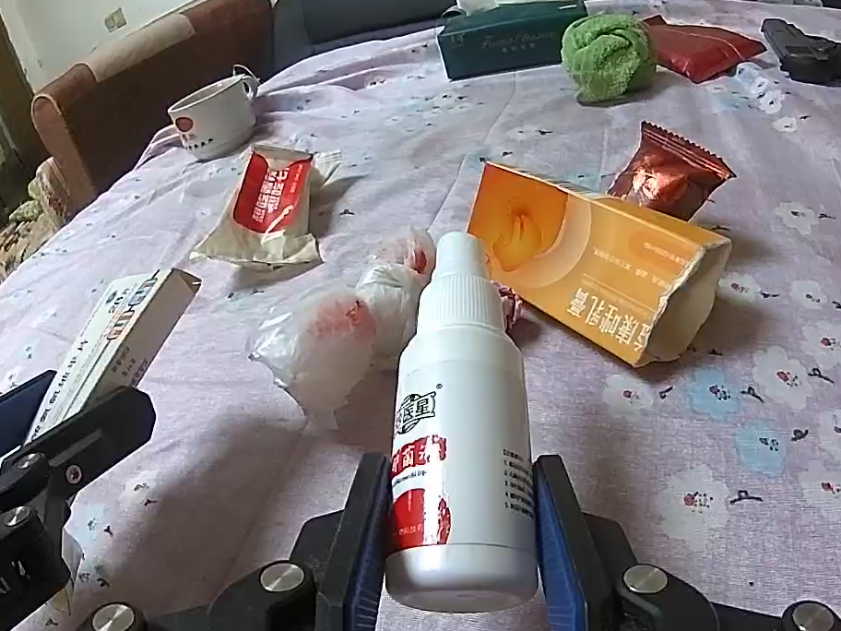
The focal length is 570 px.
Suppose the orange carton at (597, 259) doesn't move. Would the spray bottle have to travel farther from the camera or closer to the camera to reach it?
farther
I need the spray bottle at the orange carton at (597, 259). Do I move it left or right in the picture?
right
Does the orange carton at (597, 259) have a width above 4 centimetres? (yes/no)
yes
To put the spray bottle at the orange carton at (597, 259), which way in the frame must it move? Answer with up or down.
up
